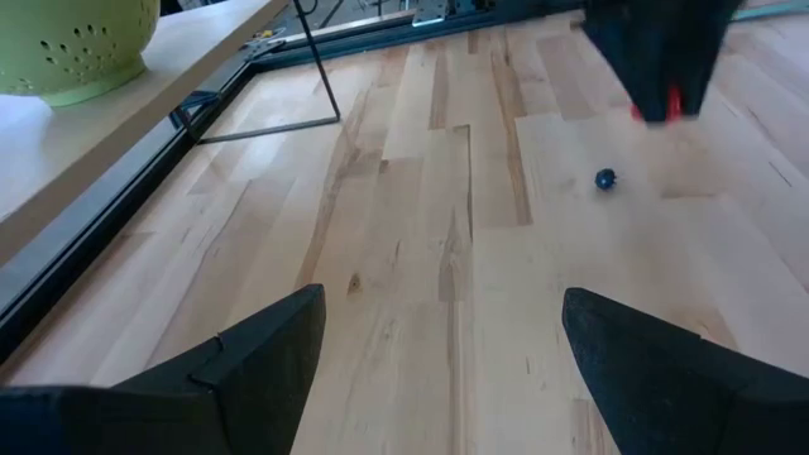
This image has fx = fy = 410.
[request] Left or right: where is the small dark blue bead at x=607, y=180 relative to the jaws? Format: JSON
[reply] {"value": "right"}
